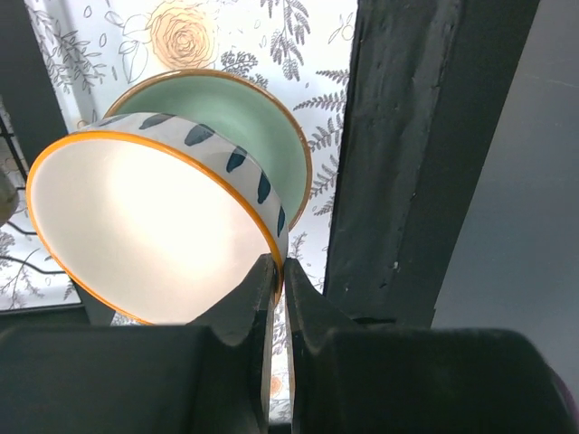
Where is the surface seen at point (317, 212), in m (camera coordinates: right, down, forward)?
(0.029, -0.007, 0.293)

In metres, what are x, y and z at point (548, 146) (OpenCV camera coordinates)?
(0.220, -0.061, 0.289)

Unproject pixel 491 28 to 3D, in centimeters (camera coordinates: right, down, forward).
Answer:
(14.1, -12.9, 23.6)

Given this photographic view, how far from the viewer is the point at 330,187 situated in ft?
0.926

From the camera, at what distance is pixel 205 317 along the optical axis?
3.27 inches

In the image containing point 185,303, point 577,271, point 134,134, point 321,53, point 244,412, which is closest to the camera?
point 244,412

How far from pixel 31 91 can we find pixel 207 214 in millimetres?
113

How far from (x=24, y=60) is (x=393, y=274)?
0.316 m

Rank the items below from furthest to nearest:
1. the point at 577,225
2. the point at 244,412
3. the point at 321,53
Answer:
1. the point at 577,225
2. the point at 321,53
3. the point at 244,412

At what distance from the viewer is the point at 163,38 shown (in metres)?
0.214

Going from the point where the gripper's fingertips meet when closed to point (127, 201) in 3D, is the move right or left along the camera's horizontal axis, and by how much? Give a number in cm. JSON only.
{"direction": "left", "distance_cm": 7.3}

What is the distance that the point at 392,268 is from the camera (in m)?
0.336

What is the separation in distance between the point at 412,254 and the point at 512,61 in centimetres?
17.1

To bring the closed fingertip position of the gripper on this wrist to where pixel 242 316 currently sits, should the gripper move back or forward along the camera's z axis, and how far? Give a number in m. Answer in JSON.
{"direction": "back", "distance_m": 0.066}

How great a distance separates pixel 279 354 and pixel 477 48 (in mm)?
326

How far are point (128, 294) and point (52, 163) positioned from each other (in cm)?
7.8

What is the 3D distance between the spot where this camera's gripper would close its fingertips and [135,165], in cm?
7.6

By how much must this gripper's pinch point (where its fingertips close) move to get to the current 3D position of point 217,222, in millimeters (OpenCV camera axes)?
(-30, -17, 23)

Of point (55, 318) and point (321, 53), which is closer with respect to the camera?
point (321, 53)

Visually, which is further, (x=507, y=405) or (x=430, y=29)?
(x=430, y=29)

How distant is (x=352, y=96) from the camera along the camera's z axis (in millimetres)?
250

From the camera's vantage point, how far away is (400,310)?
0.368m

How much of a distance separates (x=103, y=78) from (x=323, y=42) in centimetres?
14.1

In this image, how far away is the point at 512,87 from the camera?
0.259 metres

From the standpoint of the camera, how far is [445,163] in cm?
28.4

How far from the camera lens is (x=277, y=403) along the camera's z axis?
0.426 meters

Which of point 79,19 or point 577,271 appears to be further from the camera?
point 577,271
